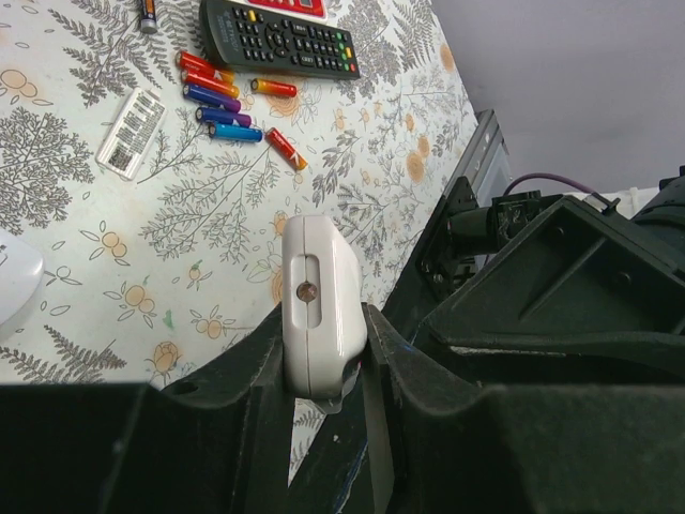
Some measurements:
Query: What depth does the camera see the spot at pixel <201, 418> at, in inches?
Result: It's 1.7 inches away.
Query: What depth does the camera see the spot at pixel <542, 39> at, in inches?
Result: It's 24.0 inches away.
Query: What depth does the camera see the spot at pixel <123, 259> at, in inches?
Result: It's 10.0 inches away.
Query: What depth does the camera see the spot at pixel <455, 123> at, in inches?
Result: It's 24.3 inches away.
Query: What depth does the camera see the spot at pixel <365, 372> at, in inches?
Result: It's 4.6 inches away.
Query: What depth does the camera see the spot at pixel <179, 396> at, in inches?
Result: It's 2.7 inches away.
